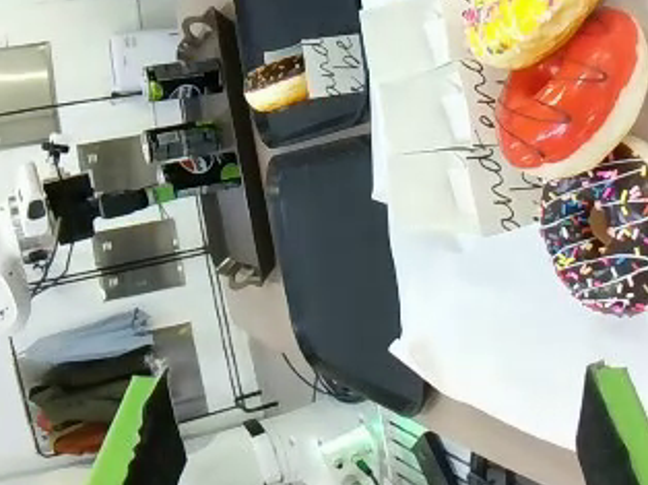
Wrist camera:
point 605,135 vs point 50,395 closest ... point 605,135
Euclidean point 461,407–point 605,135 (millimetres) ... 345
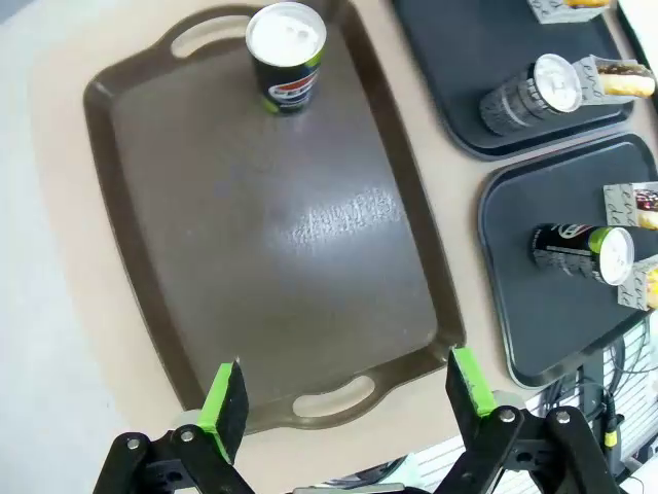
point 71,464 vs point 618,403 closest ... point 71,464
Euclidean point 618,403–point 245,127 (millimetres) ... 896
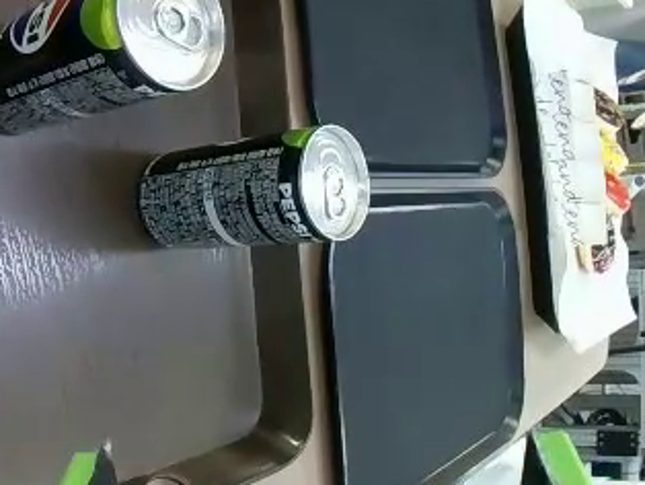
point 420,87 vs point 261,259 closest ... point 261,259
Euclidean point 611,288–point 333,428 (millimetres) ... 589
